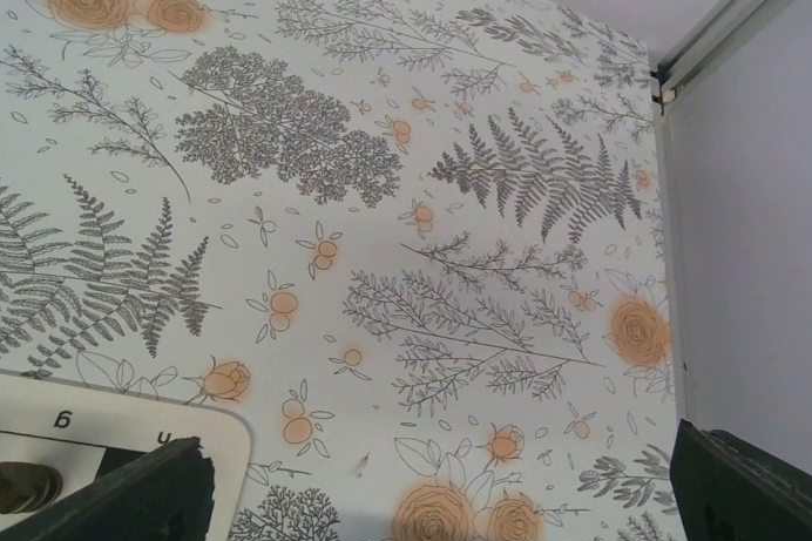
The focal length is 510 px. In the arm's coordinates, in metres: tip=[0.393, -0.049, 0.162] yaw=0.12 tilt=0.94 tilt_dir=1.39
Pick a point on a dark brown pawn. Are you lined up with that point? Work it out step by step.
Dark brown pawn: pixel (17, 486)
Spot straight below the gripper: (330, 495)
Error right in the image: about -0.107 m
Error up in the image: about 0.000 m
Image right, in the arm's axes = (cos(yaw), sin(yaw)) = (cos(0.12), sin(0.12)) = (0.993, 0.120)
Image up, in the arm's axes = (-sin(yaw), cos(yaw)) = (-0.120, 0.993)
Move = error right * image right + error up * image up = -0.107 * (0.993, 0.120) + 0.000 * (-0.120, 0.993) = (-0.106, -0.013) m
New position = tip + move = (0.393, -0.049) + (-0.106, -0.013) = (0.287, -0.062) m
Length of the move = sqrt((-0.106)^2 + (-0.013)^2) = 0.107 m
Lined up (within 0.02 m)? 0.107 >= 0.02, so no
